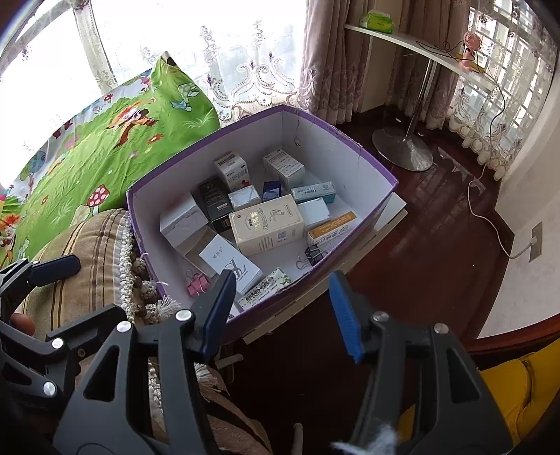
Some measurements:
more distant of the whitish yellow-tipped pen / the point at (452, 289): Not in this picture.
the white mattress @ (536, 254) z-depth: Not found.
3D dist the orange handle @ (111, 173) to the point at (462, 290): Not visible.
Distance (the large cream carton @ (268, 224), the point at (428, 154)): 136.4 centimetres.
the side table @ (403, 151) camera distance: 115.3 centimetres.
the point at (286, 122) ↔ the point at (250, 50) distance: 71.2 centimetres.
